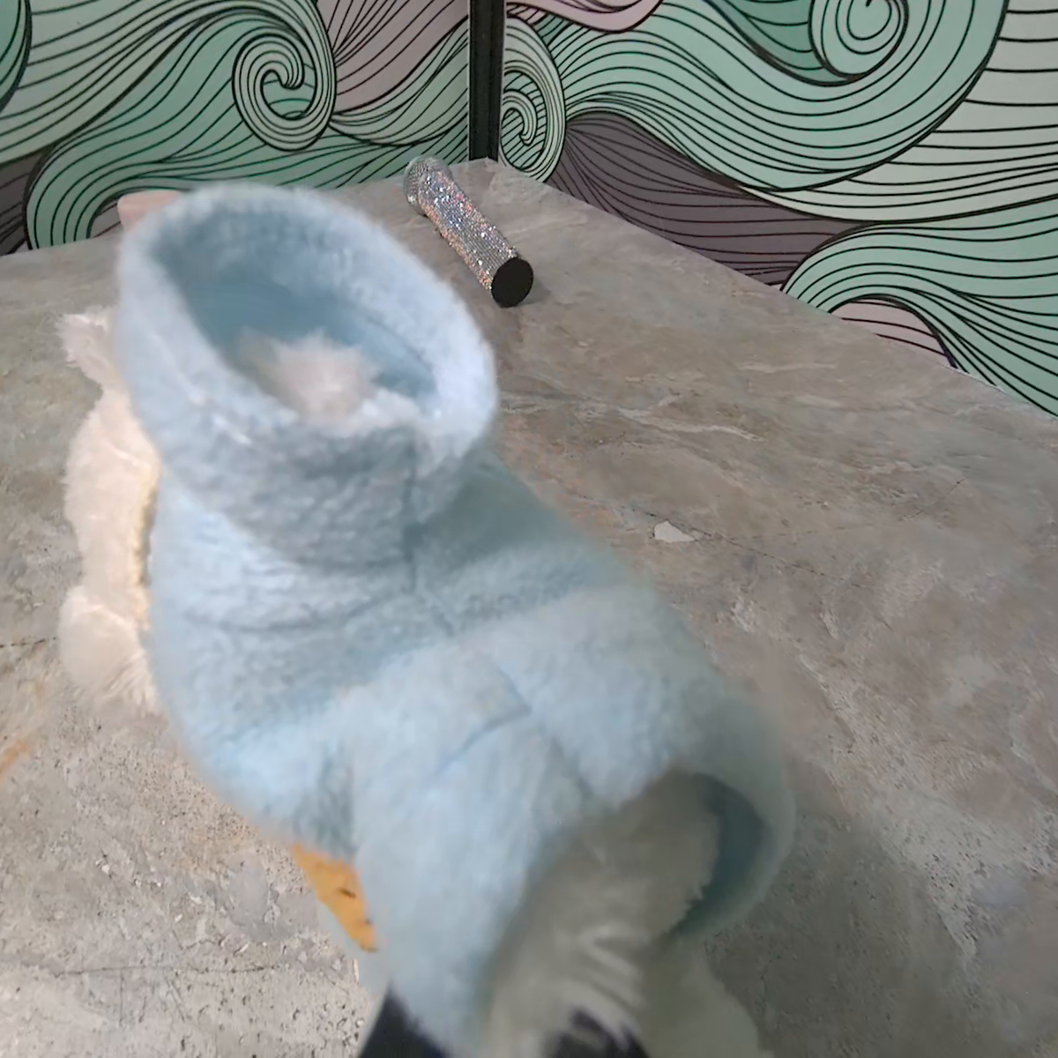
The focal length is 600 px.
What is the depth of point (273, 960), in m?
0.188
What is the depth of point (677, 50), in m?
0.569
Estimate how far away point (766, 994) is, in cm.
18.7
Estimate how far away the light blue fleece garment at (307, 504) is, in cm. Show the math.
Physical size ≈ 7.3 cm
Endpoints: (122, 249), (558, 851)
Apparent size = √((558 - 122)² + (851 - 249)²) = 743 px
Distance from the camera = focal length × physical size / apparent size = 600 × 7.3 / 743 = 5.9 cm
